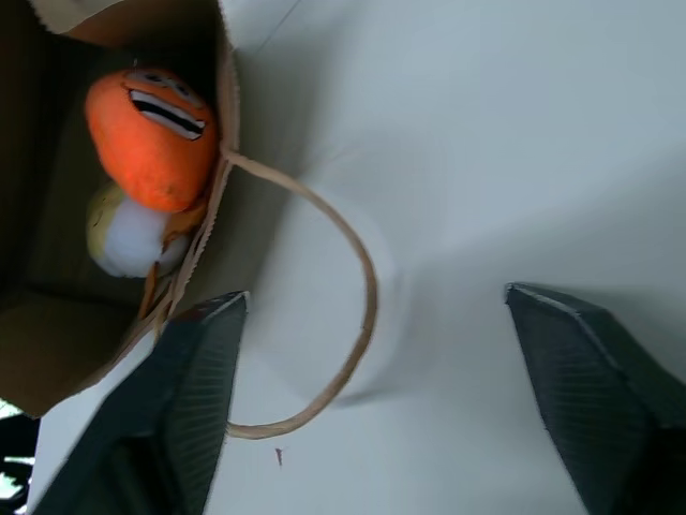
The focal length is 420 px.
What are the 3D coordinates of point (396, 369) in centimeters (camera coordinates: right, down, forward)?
(1.7, 3.3, 12.5)

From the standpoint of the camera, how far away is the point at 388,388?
0.126 m

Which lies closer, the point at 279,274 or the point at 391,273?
the point at 391,273

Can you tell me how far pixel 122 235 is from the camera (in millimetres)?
199

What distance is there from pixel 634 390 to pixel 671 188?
0.048 m

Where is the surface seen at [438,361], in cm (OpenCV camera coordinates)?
(2.7, 2.8, 11.5)

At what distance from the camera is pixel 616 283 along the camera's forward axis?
88 millimetres

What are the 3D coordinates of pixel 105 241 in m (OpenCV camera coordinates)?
(-0.114, -0.008, 0.205)

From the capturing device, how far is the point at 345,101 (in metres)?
0.168

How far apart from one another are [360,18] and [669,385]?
16.4 centimetres

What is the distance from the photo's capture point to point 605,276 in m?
0.090

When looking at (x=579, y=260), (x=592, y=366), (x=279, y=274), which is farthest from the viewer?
(x=279, y=274)

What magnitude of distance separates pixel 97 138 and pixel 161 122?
0.105ft

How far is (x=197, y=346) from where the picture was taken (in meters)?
0.070

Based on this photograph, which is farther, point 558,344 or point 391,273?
point 391,273

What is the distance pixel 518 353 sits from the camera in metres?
0.098

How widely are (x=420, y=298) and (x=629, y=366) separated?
0.064 m

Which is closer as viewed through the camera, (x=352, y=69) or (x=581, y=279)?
(x=581, y=279)

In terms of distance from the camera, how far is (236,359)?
95 mm

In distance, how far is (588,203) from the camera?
0.314 feet

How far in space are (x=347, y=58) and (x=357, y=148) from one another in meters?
0.044

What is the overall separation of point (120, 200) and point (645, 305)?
20.9 centimetres

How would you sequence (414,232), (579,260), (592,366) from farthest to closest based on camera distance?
(414,232) → (579,260) → (592,366)
